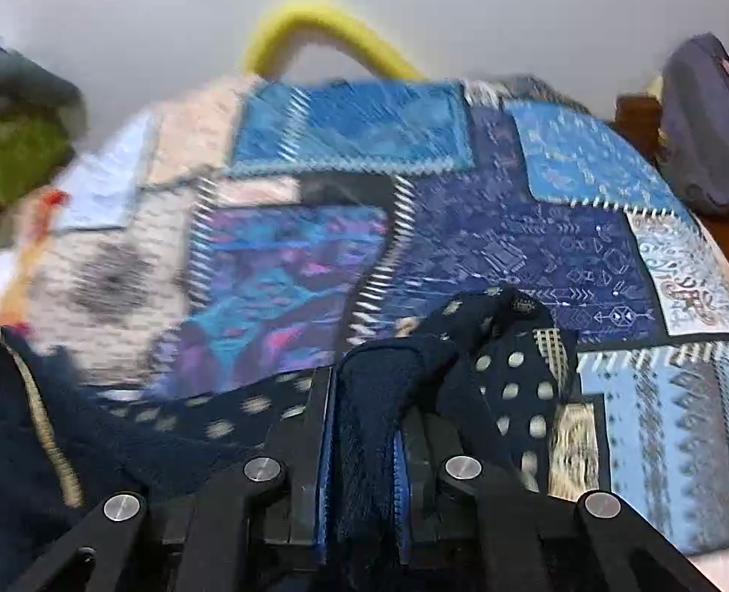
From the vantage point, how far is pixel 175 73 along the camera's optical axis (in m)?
1.186

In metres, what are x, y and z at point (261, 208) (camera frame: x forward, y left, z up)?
(0.417, 0.097, 0.081)

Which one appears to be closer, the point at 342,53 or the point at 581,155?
the point at 581,155

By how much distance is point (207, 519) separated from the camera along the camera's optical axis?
0.061 metres

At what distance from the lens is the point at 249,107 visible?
474 millimetres

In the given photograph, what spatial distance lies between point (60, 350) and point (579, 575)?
493mm

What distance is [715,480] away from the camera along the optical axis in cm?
18.6

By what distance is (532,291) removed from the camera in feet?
0.961

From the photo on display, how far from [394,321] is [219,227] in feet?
0.733

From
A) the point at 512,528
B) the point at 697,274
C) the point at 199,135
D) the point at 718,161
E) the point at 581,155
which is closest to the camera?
the point at 512,528

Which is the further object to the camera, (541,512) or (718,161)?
(718,161)

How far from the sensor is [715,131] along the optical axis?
32.79 inches

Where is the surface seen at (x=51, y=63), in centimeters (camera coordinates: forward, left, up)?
(114.1, 107.8, 76.9)

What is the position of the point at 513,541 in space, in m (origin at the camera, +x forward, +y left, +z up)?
(0.057, -0.021, -0.036)

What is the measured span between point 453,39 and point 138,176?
0.930 metres

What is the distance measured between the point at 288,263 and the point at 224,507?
33.3 cm

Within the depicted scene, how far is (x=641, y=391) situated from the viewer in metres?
0.233

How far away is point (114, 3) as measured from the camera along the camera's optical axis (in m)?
0.992

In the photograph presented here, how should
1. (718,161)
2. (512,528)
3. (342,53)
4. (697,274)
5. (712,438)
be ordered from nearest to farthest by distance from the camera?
(512,528), (712,438), (697,274), (718,161), (342,53)

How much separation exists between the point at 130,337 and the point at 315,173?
24.1 cm

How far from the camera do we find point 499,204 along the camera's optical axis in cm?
35.8

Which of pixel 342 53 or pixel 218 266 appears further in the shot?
pixel 342 53

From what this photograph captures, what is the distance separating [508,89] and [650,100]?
0.236m
